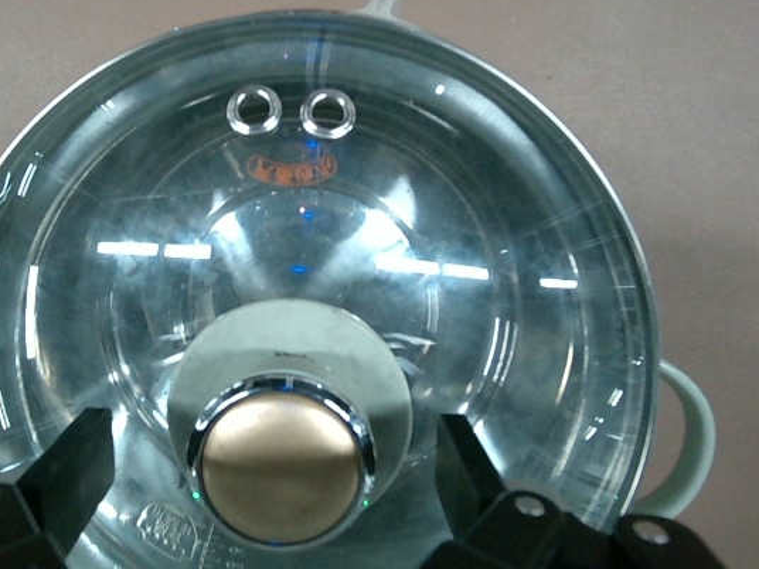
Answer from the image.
Taken left-right from the claw, the lid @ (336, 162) is located 2 cm to the right.
Measured in the wrist cam image, the lid's vertical distance from the end effector's aim line is 8 cm up.
